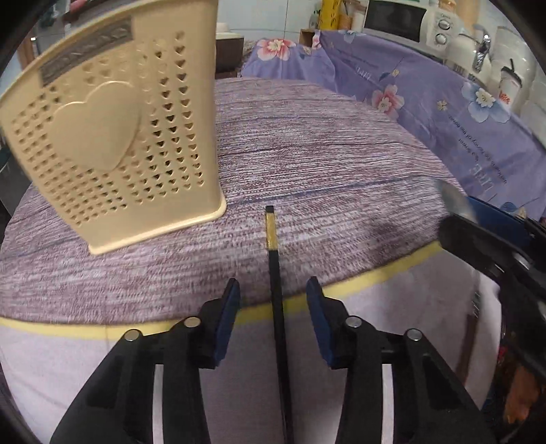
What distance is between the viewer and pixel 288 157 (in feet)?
0.70

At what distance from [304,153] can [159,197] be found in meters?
0.16

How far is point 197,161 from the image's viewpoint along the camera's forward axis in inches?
4.57

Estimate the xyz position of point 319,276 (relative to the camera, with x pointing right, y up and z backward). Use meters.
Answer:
(0.031, -0.031, -0.135)

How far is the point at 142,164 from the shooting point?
0.10 meters

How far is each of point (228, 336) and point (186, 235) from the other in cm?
8.9

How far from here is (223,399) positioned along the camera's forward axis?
0.277 feet

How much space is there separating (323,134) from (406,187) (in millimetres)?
127

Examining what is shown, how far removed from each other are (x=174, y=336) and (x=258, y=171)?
0.16 meters

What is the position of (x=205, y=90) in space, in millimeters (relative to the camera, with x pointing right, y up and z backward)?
(-34, 70, -84)

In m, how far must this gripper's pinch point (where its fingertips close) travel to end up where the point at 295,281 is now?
0.01

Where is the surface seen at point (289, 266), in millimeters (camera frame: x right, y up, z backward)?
(11, -25, -139)

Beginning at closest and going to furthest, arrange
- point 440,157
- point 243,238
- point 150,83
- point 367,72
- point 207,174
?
point 150,83 → point 207,174 → point 243,238 → point 440,157 → point 367,72

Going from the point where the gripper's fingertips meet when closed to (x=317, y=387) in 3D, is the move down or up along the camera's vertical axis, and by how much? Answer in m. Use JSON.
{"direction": "down", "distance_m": 0.055}

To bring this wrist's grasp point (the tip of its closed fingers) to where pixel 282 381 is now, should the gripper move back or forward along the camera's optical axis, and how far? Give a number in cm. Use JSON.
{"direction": "back", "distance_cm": 3.7}

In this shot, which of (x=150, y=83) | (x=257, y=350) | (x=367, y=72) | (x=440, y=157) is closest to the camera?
(x=150, y=83)

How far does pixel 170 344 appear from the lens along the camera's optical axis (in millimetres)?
61

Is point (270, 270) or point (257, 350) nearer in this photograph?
point (257, 350)

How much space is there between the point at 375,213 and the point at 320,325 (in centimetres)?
12.7

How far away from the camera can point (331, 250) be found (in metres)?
0.15

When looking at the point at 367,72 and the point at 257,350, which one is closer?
the point at 257,350

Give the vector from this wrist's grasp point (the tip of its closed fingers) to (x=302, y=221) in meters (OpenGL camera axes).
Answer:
(0.023, 0.041, -0.032)

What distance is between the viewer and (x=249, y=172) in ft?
0.64

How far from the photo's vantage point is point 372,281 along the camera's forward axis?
0.13 metres

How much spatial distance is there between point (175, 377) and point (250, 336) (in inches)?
2.59

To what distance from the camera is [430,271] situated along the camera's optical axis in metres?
0.14

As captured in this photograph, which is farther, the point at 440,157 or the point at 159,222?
the point at 440,157
